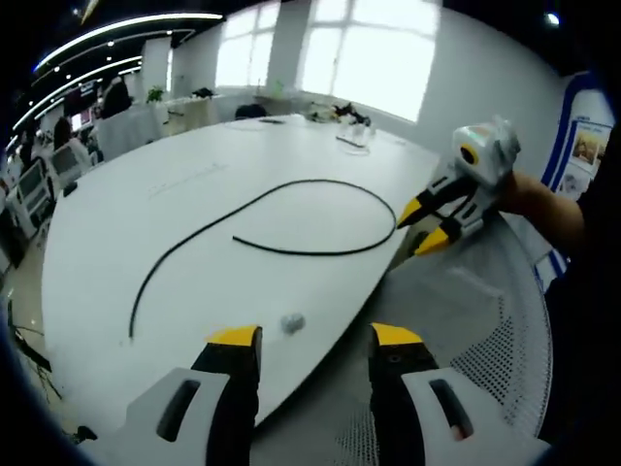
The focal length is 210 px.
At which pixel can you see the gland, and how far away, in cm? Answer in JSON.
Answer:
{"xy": [292, 323], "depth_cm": 28.1}

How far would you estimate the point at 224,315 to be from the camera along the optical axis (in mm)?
270

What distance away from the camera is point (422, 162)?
46.33 inches

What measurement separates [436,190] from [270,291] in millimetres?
290

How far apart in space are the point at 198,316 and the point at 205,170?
0.494 m

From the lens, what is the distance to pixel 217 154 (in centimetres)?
68.4

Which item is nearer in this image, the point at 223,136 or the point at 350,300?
the point at 350,300

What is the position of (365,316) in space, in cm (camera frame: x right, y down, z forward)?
(8.5, 13.4, 31.4)

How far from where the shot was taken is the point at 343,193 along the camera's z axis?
0.594 m

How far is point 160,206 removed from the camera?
414mm

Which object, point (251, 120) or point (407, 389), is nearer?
point (407, 389)

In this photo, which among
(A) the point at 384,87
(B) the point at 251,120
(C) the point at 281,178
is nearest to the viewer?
(C) the point at 281,178

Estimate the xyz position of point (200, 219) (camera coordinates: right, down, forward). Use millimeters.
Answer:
(-251, -35, 407)

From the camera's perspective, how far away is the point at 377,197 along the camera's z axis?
618 millimetres

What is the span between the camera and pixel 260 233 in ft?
1.345

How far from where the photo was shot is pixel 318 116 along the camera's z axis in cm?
133.2

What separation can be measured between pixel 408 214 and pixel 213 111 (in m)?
3.210

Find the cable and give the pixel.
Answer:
(310, 253)

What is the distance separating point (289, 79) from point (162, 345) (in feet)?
9.628
